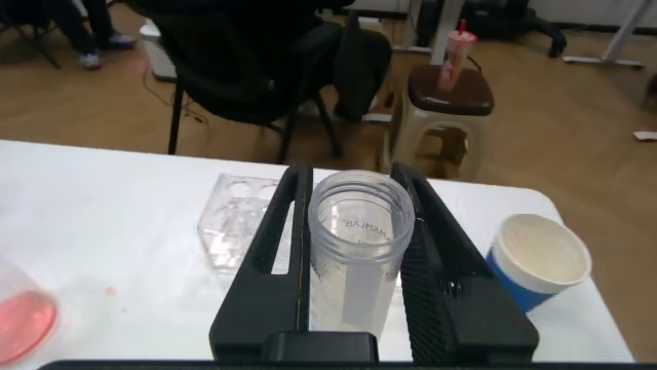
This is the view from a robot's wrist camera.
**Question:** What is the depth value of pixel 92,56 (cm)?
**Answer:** 204.6

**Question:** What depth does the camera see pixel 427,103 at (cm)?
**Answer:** 110.7

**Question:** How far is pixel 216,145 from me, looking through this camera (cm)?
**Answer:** 162.5

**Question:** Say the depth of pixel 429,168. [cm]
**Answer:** 155.2

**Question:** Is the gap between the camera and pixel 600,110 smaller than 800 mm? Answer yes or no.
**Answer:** no

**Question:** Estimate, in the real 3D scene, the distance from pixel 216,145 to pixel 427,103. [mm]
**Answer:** 1018

